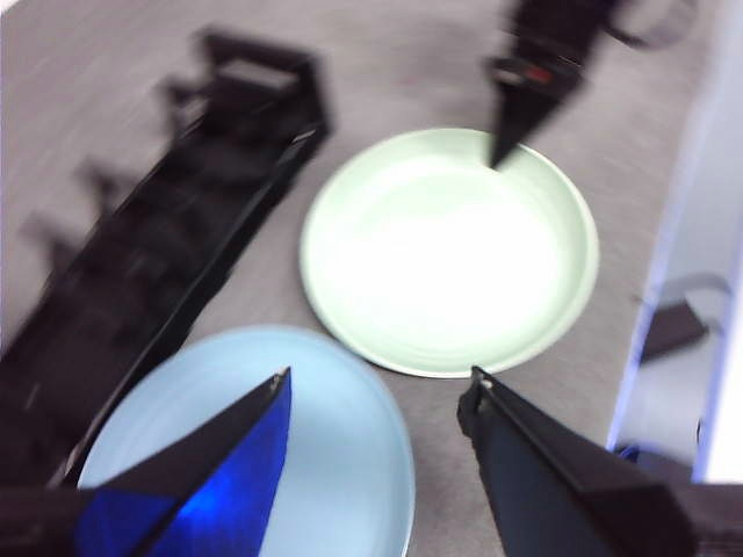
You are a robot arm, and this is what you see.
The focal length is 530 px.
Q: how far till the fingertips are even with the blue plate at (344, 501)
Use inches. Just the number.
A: 5.1
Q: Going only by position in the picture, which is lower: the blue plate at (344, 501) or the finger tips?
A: the blue plate at (344, 501)
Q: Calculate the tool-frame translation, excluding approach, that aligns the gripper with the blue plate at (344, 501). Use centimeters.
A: left by 2.1, down by 15.9
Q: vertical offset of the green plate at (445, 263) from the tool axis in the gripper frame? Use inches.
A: down by 2.1
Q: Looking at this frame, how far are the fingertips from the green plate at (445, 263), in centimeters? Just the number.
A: 26.3
